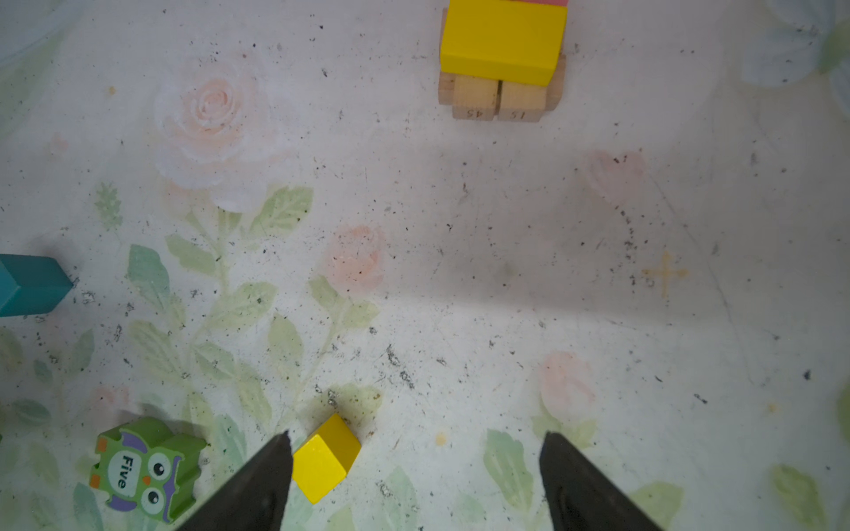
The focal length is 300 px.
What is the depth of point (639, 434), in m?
0.187
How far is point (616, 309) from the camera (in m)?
0.188
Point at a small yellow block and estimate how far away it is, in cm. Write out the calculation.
Pixel: (323, 459)
Opposite edges: (307, 440), (343, 478)
Apparent size = √((343 - 307)² + (478 - 440)²) = 52 px
Physical size ≈ 3.0 cm
Depth = focal length × physical size / apparent size = 300 × 3.0 / 52 = 17.3 cm
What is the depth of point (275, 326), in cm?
21.4
